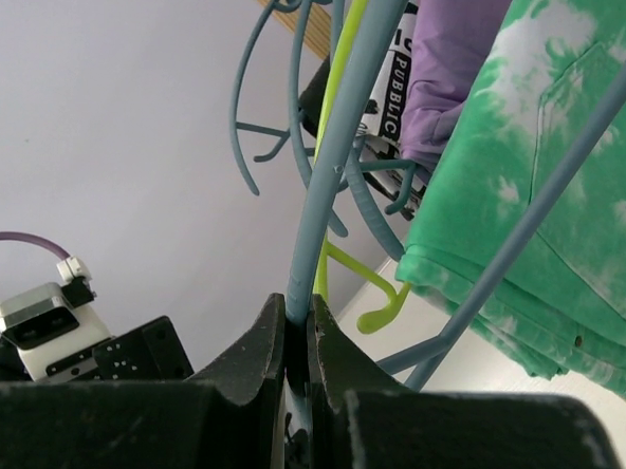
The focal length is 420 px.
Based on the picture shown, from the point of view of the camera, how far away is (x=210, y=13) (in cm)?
62.7

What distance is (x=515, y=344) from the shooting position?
308 mm

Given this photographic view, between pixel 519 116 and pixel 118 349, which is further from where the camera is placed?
pixel 118 349

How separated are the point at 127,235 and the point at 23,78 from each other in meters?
0.28

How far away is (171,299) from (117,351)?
1.743 ft

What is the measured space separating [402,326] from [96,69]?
645mm

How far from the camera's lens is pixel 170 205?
740mm

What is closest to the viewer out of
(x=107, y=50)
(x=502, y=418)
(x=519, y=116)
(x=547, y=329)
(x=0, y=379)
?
(x=502, y=418)

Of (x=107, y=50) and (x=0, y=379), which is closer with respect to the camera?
(x=0, y=379)

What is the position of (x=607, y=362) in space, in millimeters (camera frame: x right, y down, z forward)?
(218, 95, 303)

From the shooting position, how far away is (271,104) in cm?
71.4

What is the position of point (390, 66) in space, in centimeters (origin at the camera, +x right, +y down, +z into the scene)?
(6.6, -14.4, 35.5)

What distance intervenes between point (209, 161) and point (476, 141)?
0.57 meters

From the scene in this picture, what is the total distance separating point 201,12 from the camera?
622 mm

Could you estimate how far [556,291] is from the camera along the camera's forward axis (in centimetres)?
25.9

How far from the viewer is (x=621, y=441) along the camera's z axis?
42.9cm

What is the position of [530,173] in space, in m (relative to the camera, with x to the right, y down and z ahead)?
(0.126, -0.035, 0.241)

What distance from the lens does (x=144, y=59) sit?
0.63 meters

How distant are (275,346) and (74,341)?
285 millimetres

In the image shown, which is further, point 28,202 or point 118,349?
point 28,202

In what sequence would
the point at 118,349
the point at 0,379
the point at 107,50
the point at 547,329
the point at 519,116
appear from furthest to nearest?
the point at 107,50 > the point at 0,379 > the point at 118,349 > the point at 547,329 > the point at 519,116

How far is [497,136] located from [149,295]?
734mm

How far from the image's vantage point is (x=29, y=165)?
25.36 inches
